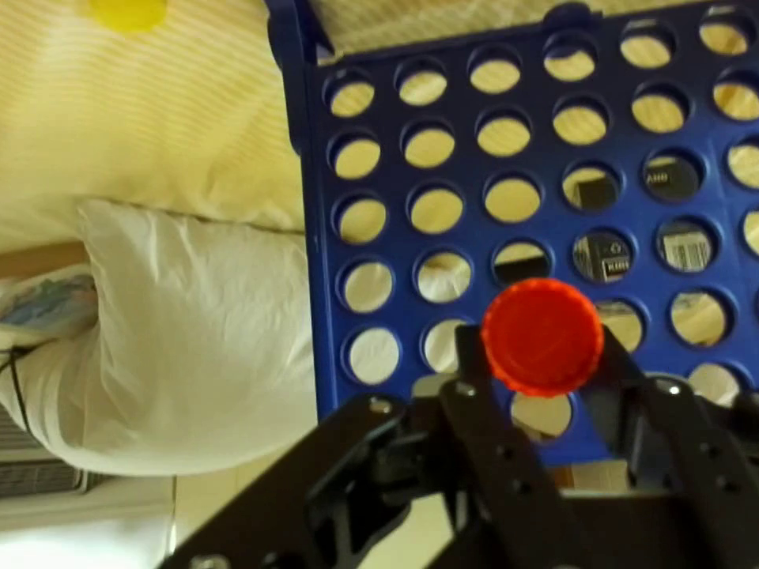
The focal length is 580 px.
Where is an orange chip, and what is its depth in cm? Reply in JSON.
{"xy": [542, 337], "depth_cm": 15.1}
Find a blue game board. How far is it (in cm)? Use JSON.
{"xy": [720, 204], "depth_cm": 24.0}
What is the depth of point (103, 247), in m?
0.458
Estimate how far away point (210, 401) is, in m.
0.530
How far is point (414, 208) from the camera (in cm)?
26.9
